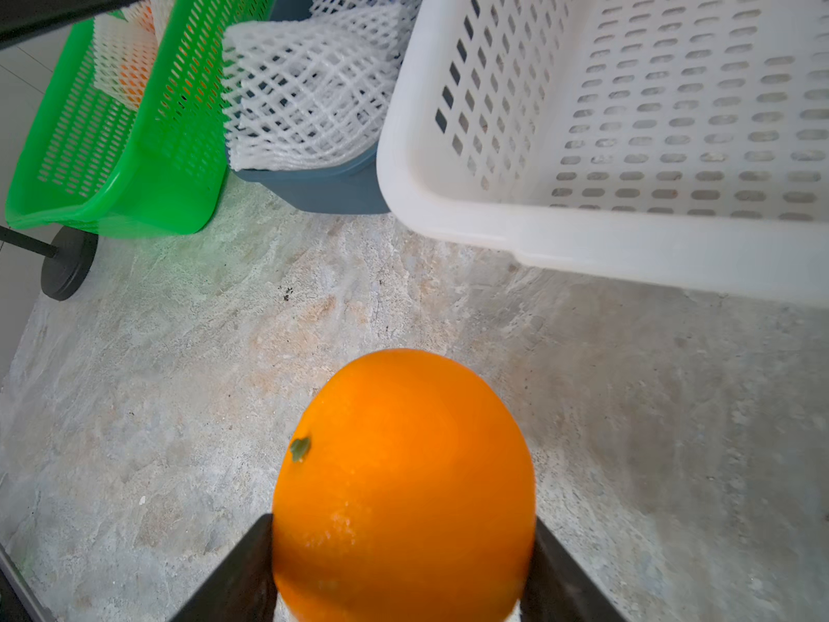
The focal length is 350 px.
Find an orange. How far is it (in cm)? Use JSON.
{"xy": [404, 499], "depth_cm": 7.2}
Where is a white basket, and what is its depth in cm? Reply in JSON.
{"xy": [657, 141], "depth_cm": 18.4}
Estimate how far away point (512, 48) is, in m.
0.181
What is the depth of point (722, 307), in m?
0.161
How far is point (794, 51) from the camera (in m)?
0.166
